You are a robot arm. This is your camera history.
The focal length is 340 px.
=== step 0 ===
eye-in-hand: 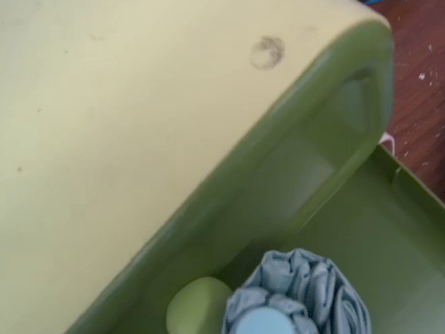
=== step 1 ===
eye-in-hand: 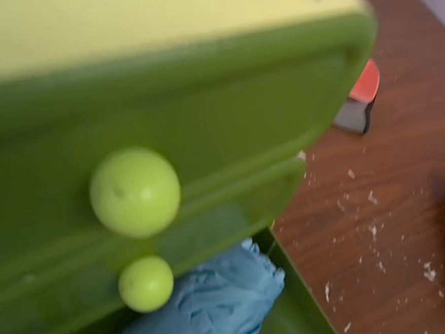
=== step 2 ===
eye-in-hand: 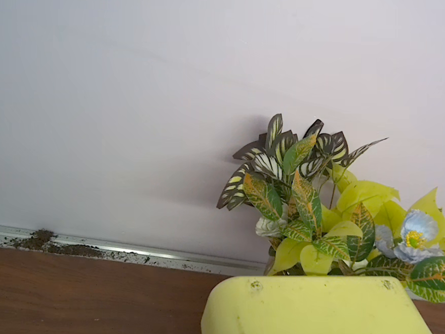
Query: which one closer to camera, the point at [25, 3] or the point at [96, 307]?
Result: the point at [25, 3]
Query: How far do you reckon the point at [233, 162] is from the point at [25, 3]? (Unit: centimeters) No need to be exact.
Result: 28 cm
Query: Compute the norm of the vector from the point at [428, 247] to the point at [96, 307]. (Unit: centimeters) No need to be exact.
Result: 42 cm
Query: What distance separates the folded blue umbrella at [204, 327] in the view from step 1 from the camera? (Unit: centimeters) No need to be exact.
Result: 19 cm
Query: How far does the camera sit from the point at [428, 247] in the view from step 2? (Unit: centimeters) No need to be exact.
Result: 33 cm
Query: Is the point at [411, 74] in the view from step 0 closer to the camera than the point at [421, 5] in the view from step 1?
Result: yes
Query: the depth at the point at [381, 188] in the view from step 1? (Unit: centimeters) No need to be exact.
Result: 36 cm
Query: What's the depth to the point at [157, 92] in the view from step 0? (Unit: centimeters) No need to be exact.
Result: 10 cm
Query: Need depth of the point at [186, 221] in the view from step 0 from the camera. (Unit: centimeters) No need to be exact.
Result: 9 cm
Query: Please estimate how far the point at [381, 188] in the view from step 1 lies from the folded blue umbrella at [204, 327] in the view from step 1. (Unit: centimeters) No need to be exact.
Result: 26 cm
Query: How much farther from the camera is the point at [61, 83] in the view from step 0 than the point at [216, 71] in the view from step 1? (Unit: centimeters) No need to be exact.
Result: 3 cm
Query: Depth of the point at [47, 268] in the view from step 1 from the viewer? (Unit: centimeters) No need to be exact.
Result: 12 cm
